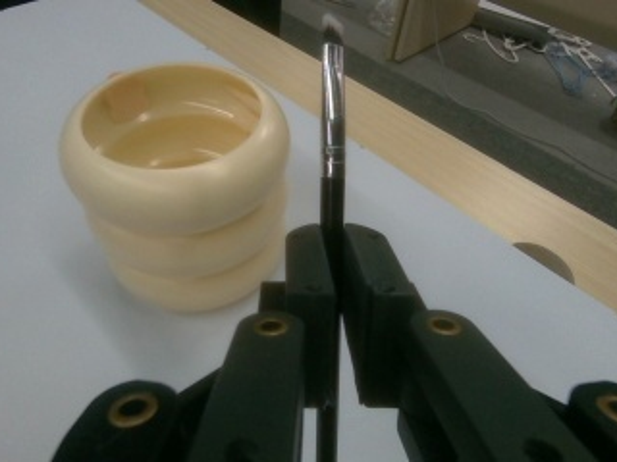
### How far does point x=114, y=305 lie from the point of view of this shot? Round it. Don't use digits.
twenty-three centimetres

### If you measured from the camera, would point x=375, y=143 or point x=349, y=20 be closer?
point x=375, y=143

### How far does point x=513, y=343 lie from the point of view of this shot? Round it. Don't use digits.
twenty-four centimetres

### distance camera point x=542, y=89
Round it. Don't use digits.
one hundred eighty-one centimetres

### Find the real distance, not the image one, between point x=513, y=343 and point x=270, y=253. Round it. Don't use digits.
fourteen centimetres

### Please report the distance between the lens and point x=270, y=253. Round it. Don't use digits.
twenty-three centimetres

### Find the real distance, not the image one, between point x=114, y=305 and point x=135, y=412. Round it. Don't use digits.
nineteen centimetres

